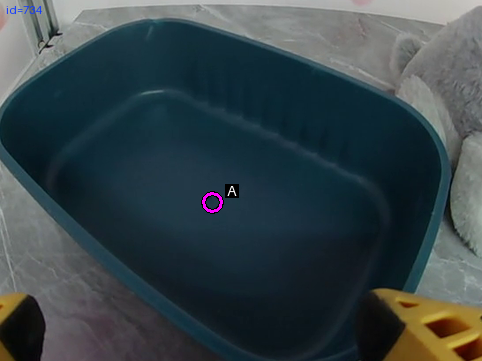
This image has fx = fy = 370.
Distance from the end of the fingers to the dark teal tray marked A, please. The dark teal tray marked A sits 5.3 inches from the gripper's fingertips.
